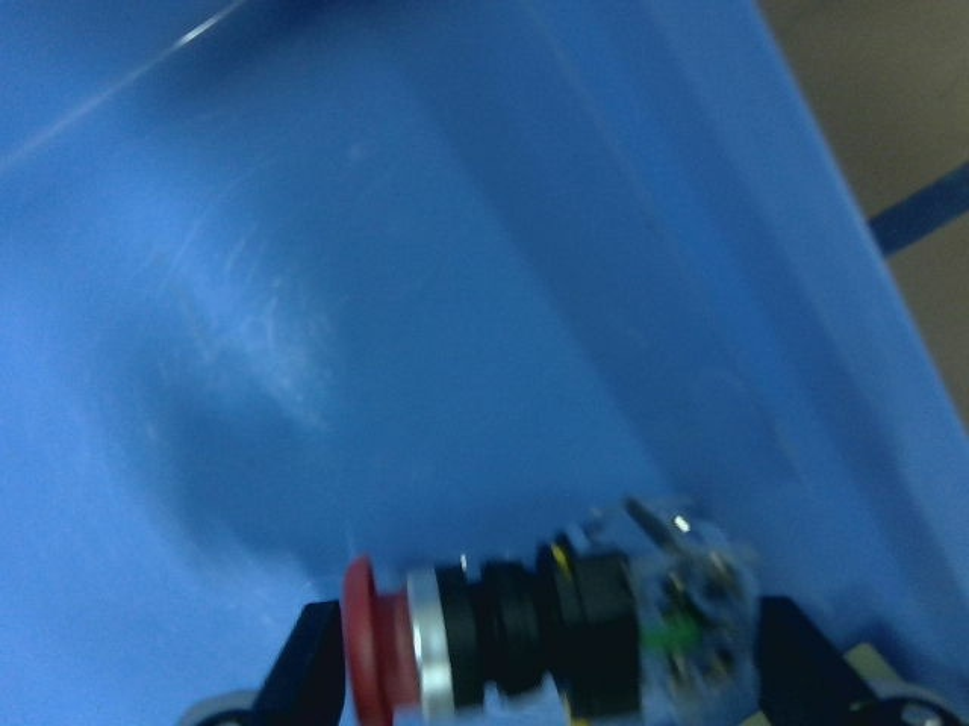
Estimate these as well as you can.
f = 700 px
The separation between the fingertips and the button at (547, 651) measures 31 mm.
